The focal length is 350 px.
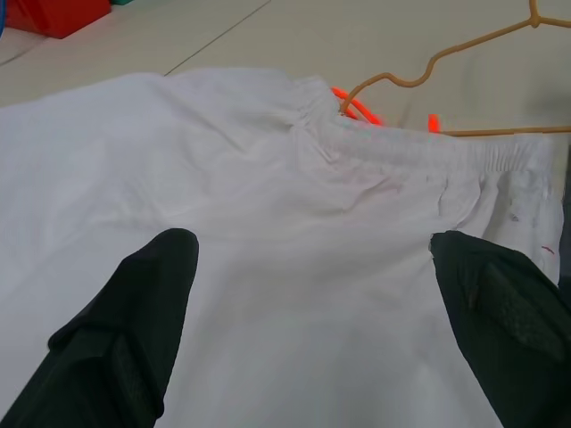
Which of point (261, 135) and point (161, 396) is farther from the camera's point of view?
point (261, 135)

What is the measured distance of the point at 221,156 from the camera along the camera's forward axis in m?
0.26

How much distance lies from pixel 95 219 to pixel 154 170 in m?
0.05

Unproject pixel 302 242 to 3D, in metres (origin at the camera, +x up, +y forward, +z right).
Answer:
(-0.016, 0.214, 0.010)

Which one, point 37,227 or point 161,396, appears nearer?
point 161,396

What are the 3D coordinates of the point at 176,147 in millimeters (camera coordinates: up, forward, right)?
(53, 271, -84)

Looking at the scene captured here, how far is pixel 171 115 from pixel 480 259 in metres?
0.28

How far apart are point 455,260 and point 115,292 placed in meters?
0.07

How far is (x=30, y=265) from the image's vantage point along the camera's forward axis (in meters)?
0.20

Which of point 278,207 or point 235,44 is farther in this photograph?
point 235,44

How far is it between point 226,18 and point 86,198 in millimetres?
342

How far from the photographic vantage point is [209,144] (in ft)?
0.89

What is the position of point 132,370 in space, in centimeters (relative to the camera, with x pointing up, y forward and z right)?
(-2.8, 6.3, -2.7)

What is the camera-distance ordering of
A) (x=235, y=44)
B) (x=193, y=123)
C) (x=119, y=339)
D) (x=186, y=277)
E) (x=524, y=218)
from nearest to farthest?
(x=119, y=339) → (x=186, y=277) → (x=524, y=218) → (x=193, y=123) → (x=235, y=44)

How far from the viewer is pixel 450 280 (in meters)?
0.09

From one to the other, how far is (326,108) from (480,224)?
0.15m

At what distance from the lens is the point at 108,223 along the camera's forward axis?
0.737 ft

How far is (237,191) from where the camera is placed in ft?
0.79

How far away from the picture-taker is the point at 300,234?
0.22m

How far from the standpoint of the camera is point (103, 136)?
28.2cm

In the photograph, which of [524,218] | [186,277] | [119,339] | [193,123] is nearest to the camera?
[119,339]

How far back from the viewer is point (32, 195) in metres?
0.24

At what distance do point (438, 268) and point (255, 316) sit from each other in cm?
10.9
